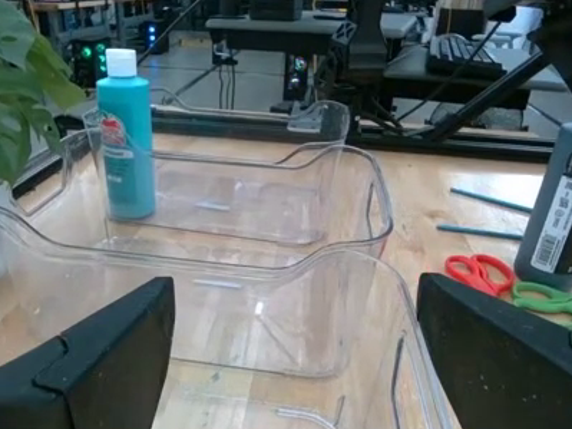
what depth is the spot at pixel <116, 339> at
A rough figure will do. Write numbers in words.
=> Seven centimetres.
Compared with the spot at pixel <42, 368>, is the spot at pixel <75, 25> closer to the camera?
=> Nope.
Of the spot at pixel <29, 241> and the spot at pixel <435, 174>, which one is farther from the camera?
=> The spot at pixel <435, 174>.
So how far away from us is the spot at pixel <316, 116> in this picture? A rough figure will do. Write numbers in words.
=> Seventy-eight centimetres.
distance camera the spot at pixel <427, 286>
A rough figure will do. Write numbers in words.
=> Eleven centimetres.
